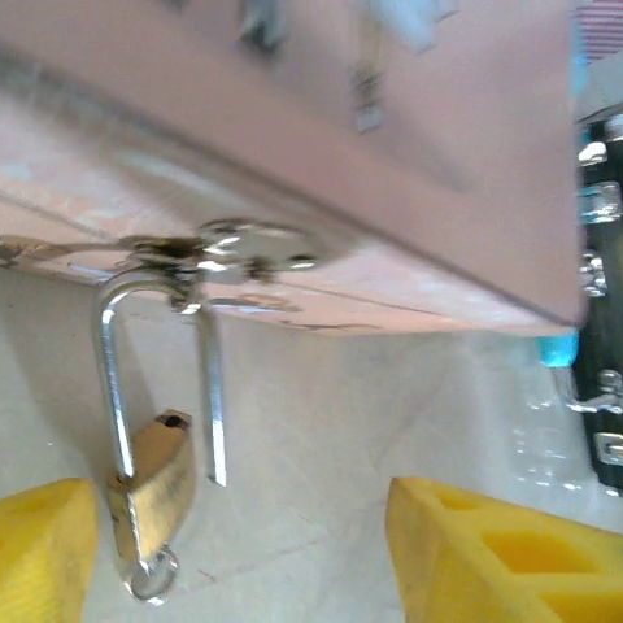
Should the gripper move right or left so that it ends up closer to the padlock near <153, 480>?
left

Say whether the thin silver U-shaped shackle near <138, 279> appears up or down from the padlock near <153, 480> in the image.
up

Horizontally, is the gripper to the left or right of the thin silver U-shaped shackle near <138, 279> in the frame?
right

